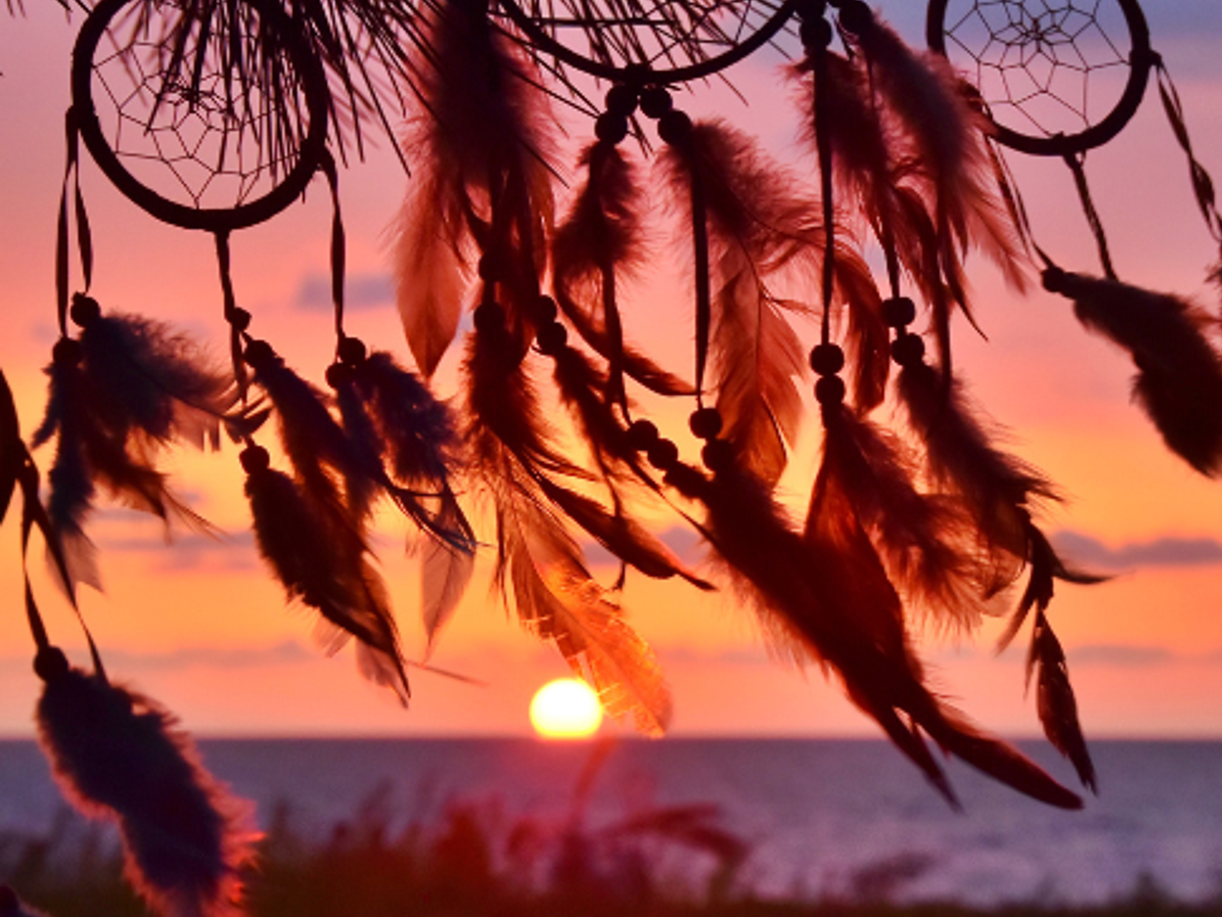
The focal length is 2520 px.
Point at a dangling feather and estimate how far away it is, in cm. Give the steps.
Position in the image: (850, 628)
Edges: (689, 467), (1051, 804)
Span in pixels = √((1051 − 689)² + (804 − 467)²) = 495 px
Physical span ≈ 13.6 cm
Depth = focal length × physical span ÷ span in pixels = 2520 × 13.6 ÷ 495 = 69.2 cm
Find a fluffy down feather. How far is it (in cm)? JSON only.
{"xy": [154, 812], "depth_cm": 68.9}
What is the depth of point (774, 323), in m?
0.758
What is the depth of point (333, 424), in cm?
72.4
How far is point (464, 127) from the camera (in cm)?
75.7
